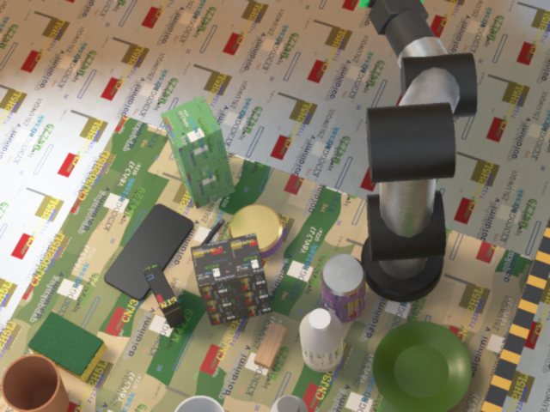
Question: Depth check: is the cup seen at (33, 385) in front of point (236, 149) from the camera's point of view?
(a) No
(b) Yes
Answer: b

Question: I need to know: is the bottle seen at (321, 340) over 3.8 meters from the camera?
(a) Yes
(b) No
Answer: b

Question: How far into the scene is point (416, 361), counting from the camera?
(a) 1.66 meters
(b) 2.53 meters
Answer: a

